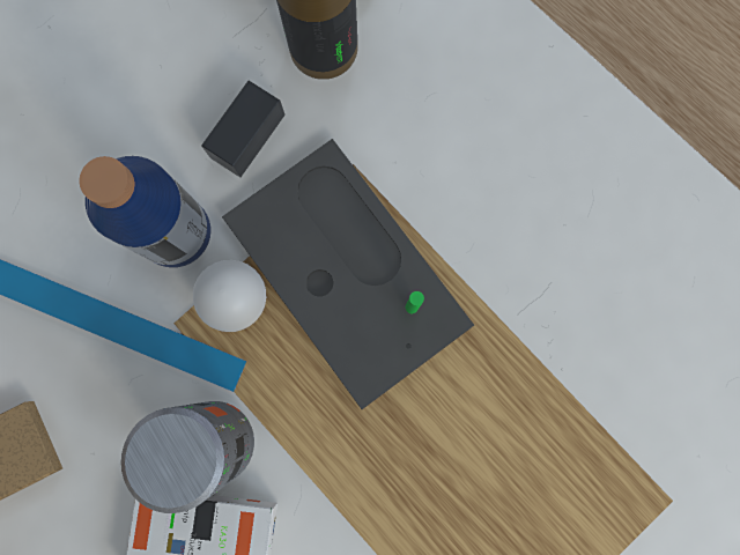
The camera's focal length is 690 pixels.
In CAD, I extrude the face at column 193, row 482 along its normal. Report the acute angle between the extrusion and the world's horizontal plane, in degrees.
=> 90
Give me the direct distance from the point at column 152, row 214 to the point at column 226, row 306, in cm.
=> 9.3
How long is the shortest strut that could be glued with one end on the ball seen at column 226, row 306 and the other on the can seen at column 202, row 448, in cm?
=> 5.5
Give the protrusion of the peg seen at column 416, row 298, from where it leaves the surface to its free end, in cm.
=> 6.5
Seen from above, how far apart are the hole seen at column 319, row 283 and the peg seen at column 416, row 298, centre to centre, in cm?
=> 7.8
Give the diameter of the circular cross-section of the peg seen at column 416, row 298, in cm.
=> 1.0
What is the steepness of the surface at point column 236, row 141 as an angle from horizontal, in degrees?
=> 0
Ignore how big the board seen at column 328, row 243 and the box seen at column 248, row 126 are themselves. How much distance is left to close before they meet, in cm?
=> 2.1
